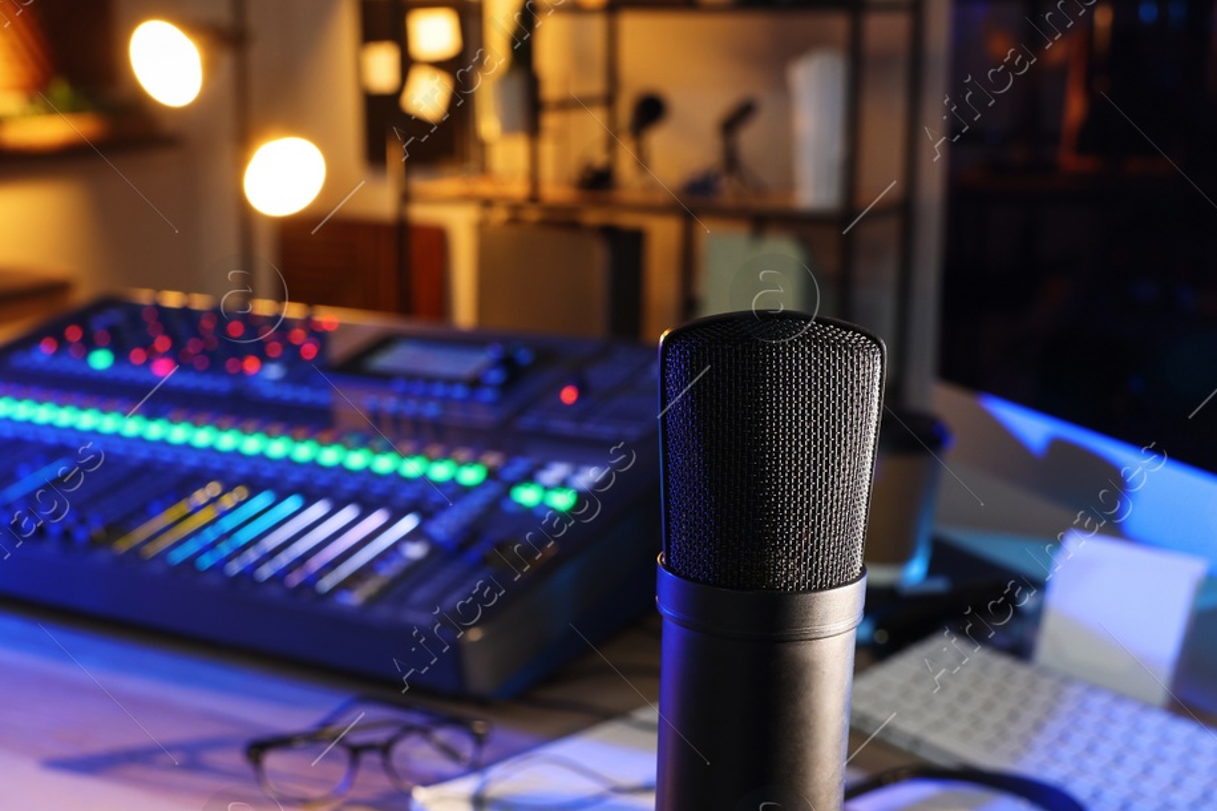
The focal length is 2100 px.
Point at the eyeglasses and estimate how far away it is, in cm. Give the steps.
Location: (356, 741)
Opposite edges: (253, 769), (490, 734)
Size in pixels = sqrt((490 - 253)^2 + (769 - 734)^2) = 240 px
Physical size: about 12.2 cm
Distance from the camera = focal length * physical size / size in pixels = 2100 * 12.2 / 240 = 106.8 cm
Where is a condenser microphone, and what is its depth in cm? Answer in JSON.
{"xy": [759, 652], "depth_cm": 61.2}
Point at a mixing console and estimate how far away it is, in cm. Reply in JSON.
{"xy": [257, 485], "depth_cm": 125.3}
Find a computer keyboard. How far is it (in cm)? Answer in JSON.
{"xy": [1072, 749], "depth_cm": 104.3}
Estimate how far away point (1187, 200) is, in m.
1.15
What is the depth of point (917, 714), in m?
1.08
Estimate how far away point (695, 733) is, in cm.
62.6
